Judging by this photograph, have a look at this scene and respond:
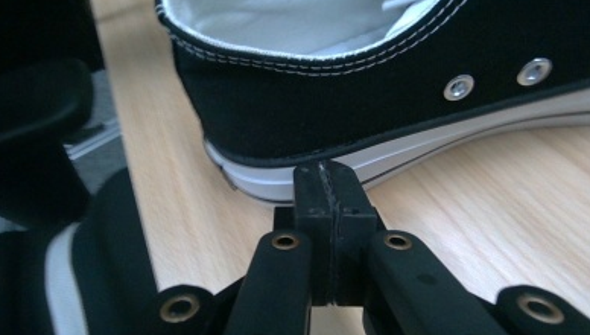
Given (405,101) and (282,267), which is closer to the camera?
(282,267)

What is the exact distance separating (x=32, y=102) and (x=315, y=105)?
231 mm

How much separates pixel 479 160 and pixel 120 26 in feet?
0.862

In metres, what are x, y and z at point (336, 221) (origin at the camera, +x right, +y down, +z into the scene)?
(0.010, 0.012, 0.076)

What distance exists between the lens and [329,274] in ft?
0.258

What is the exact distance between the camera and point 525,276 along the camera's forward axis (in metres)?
0.106

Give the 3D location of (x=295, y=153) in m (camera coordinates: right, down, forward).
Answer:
(0.000, -0.004, 0.097)

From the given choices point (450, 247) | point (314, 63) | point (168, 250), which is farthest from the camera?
point (168, 250)

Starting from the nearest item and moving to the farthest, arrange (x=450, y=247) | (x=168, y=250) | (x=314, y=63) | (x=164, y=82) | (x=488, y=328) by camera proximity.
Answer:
(x=488, y=328) < (x=314, y=63) < (x=450, y=247) < (x=168, y=250) < (x=164, y=82)

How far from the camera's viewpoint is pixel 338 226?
7.5 centimetres

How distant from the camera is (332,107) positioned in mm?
102

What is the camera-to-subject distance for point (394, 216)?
125 mm

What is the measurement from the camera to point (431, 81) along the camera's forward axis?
9.9 cm

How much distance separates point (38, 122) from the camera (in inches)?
8.71

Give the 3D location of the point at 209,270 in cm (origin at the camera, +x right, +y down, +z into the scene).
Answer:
(-3.4, 4.1, 13.0)

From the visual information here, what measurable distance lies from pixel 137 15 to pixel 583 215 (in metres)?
0.295

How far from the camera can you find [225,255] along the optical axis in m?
0.132

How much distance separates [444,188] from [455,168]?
10 mm

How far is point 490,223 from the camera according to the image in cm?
11.7

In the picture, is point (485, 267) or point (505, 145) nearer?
point (485, 267)

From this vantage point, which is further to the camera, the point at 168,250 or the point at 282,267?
the point at 168,250

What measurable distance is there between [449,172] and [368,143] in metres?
0.047

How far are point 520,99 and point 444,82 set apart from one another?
32 mm
